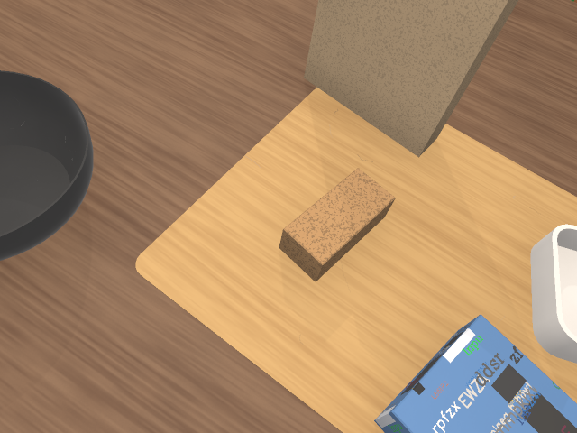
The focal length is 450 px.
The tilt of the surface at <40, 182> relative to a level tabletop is 0 deg.
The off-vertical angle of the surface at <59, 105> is 10 deg.
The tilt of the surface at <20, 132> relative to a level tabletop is 44 deg.
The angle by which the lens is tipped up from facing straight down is 33 deg.
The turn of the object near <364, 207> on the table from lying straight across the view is 46 deg.
